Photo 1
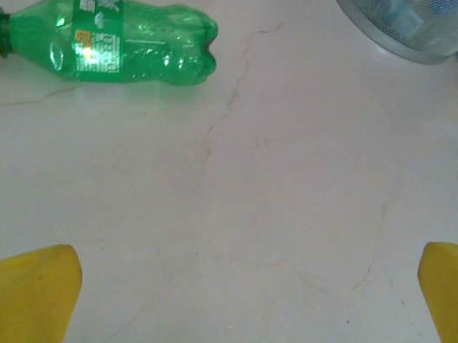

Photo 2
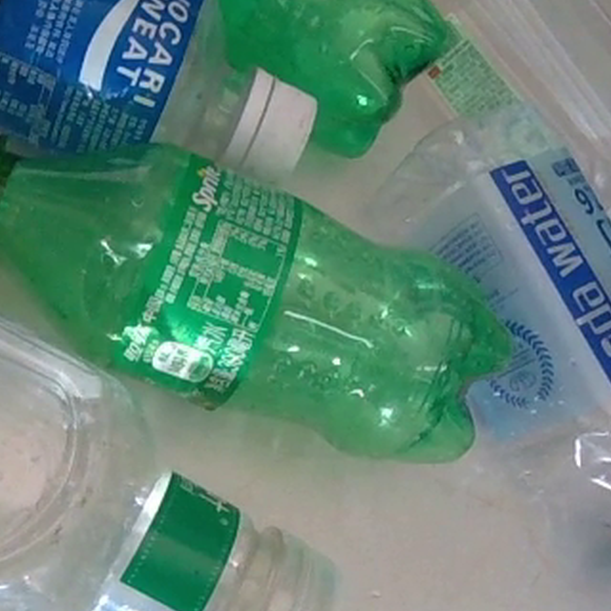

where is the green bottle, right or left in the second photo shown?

left

